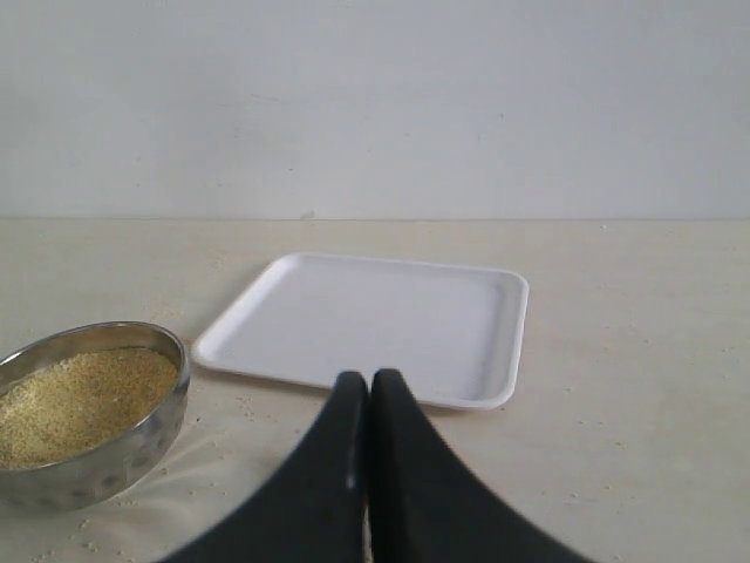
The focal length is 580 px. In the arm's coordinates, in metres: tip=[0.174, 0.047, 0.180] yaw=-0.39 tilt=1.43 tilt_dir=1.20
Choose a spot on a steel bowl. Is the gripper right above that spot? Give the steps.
Steel bowl: at (79, 481)
Spot straight below the gripper: below the image
Offset right in the image ≈ -0.173 m
Offset up in the image ≈ 0.129 m
Image right, in the arm's axes = (cos(yaw), sin(yaw)) = (cos(-0.39), sin(-0.39)) = (0.925, -0.380)
Image up, in the arm's axes = (-sin(yaw), cos(yaw)) = (0.380, 0.925)
Move = offset right × image right + offset up × image up = -0.173 × (0.925, -0.380) + 0.129 × (0.380, 0.925) = (-0.111, 0.185) m
Target = tip + move = (0.174, 0.047) + (-0.111, 0.185) = (0.063, 0.232) m
Distance to move = √((-0.111)² + 0.185²) = 0.216 m
Lined up (within 0.02 m)? 0.216 ≥ 0.02, so no
